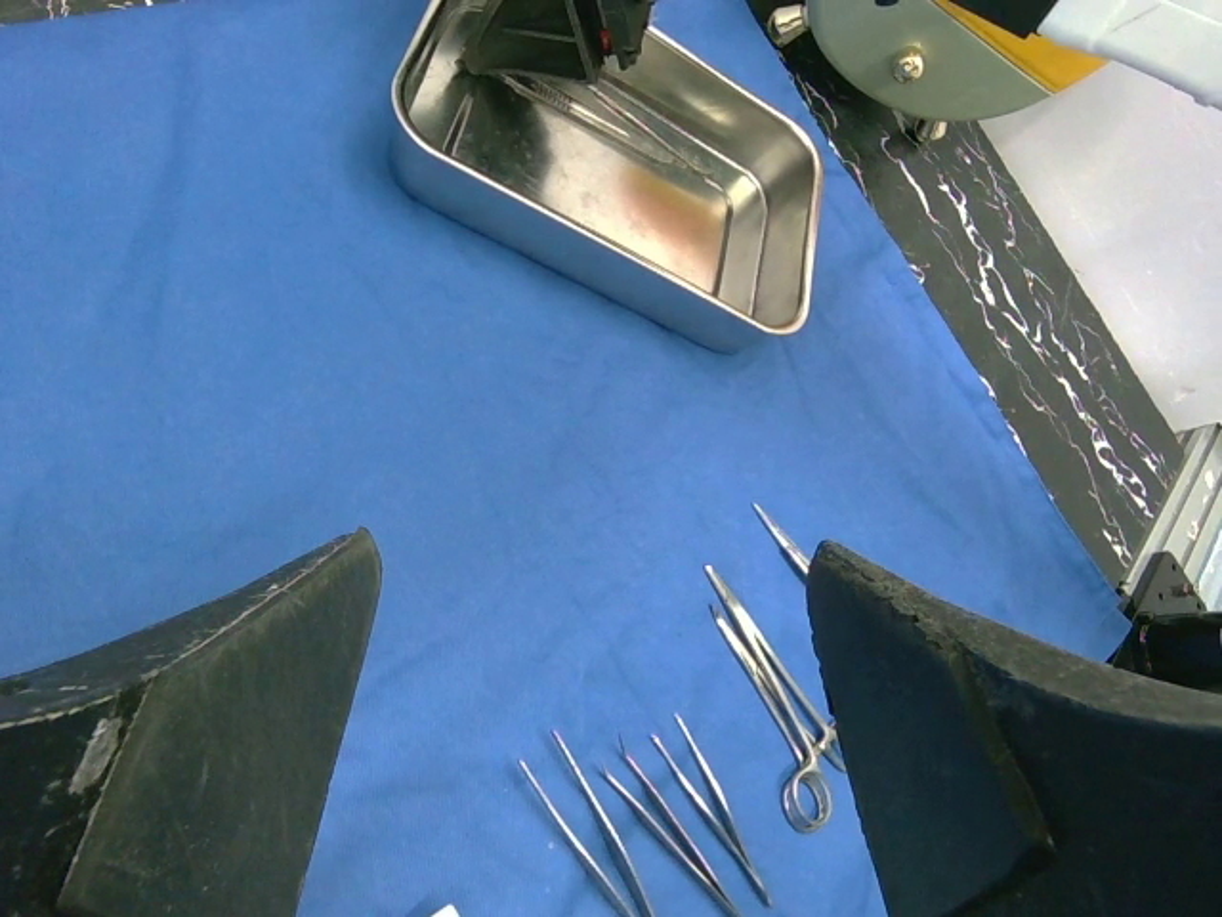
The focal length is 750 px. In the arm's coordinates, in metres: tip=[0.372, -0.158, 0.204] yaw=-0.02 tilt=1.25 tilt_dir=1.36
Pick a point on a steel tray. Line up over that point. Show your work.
Steel tray: pixel (652, 182)
Going straight down, the gripper lands at: (370, 637)
Gap right in the picture ≈ 0.138 m
Gap up in the picture ≈ 0.274 m
Picture right, in the arm's axes = (cos(yaw), sin(yaw)) = (cos(-0.02), sin(-0.02)) = (1.000, -0.020)
Picture up, in the arm's axes = (-sin(yaw), cos(yaw)) = (0.020, 1.000)
Move = gap right × picture right + gap up × picture up = 0.138 × (1.000, -0.020) + 0.274 × (0.020, 1.000) = (0.143, 0.271) m
New position = tip + move = (0.372, -0.158) + (0.143, 0.271) = (0.515, 0.113) m
Distance to move = √(0.143² + 0.271²) = 0.306 m
Lined up to begin with (within 0.02 m)? 0.306 ≥ 0.02, so no
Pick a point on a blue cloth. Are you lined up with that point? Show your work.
Blue cloth: pixel (264, 358)
Going straight down, the gripper lands at: (370, 637)
Gap right in the picture ≈ -0.055 m
Gap up in the picture ≈ 0.112 m
Picture right, in the arm's axes = (cos(yaw), sin(yaw)) = (cos(-0.02), sin(-0.02)) = (1.000, -0.020)
Picture up, in the arm's axes = (-sin(yaw), cos(yaw)) = (0.020, 1.000)
Move = gap right × picture right + gap up × picture up = -0.055 × (1.000, -0.020) + 0.112 × (0.020, 1.000) = (-0.053, 0.113) m
New position = tip + move = (0.372, -0.158) + (-0.053, 0.113) = (0.319, -0.045) m
Distance to move = √((-0.053)² + 0.113²) = 0.125 m
Lined up (within 0.02 m)? 0.125 ≥ 0.02, so no
